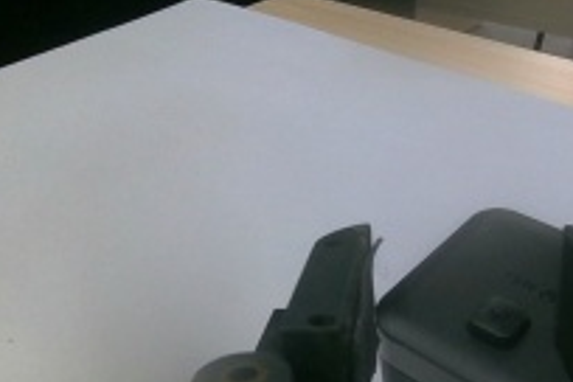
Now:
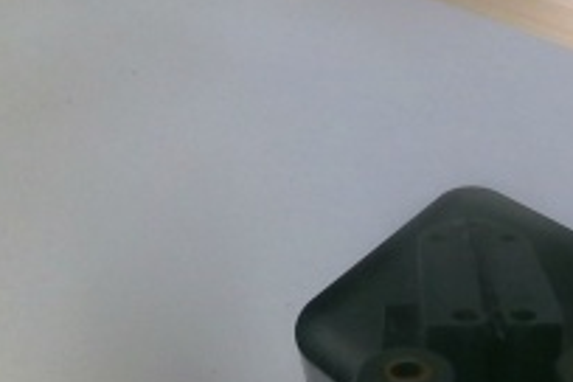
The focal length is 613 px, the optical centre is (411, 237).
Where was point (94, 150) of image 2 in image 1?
[152, 206]
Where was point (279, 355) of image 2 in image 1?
hidden
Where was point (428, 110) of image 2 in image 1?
[439, 159]
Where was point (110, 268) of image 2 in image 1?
[182, 301]
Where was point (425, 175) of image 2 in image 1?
[442, 212]
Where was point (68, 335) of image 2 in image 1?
[154, 357]
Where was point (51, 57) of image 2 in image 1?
[102, 130]
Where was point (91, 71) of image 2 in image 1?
[139, 140]
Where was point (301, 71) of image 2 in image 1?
[325, 131]
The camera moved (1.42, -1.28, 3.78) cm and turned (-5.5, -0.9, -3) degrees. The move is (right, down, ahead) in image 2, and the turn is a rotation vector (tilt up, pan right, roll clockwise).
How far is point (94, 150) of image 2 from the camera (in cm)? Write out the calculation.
Same point in image 1: (152, 206)
Lens distortion: small
Without the rotation = (152, 206) rotated by (5.5, 0.9, 3) degrees = (164, 134)
Shift in x = 164 - 94 = 70 px
Pixels from centre = 164 - 411 = -247 px
Depth = (focal length * move right - pixels from centre * move ahead) / shift = (613 * 1.42 - (-247) * 3.78) / 70 = (870.46 - (-933.66)) / 70 = 1804.12 / 70 = 25.8 cm
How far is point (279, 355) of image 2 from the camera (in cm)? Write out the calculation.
Same point in image 1: hidden, so can't triangulate
Depth by eye ≈ 17.9 cm
